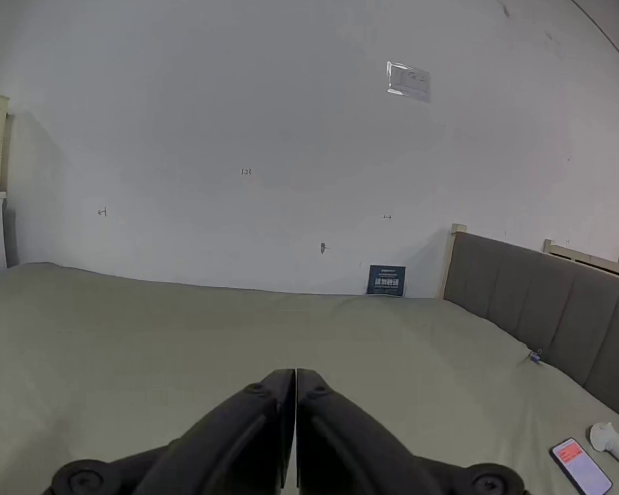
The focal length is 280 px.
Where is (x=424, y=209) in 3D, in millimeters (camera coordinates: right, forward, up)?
(524, 1205, 172)

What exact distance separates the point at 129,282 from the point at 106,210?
34.2 cm

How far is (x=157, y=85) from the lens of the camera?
3.076 feet

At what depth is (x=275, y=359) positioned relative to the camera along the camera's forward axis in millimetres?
614

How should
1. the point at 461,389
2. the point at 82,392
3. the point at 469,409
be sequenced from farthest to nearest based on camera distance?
the point at 461,389, the point at 469,409, the point at 82,392

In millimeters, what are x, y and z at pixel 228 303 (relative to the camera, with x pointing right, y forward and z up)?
(-277, 925, -194)

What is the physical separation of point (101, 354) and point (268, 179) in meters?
0.846

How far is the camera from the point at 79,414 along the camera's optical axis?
0.308 meters

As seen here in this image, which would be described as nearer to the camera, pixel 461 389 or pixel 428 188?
pixel 461 389

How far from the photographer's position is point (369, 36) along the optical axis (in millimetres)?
1021

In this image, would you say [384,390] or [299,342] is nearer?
[384,390]

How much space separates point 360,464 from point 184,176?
115.5cm

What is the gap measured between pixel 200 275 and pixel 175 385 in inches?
27.39

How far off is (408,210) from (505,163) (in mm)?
673

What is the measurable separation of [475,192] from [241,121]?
3.720ft

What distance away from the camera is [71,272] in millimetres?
941

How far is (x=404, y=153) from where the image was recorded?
1145 mm

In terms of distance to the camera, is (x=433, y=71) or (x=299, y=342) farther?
(x=433, y=71)

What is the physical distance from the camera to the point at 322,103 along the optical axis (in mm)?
1059

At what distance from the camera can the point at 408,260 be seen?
4.057 ft

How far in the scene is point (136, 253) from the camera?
1.053 metres

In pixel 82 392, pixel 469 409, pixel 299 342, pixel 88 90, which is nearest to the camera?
pixel 82 392

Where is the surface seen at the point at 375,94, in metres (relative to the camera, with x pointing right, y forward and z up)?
(0.292, 1.080, 0.657)
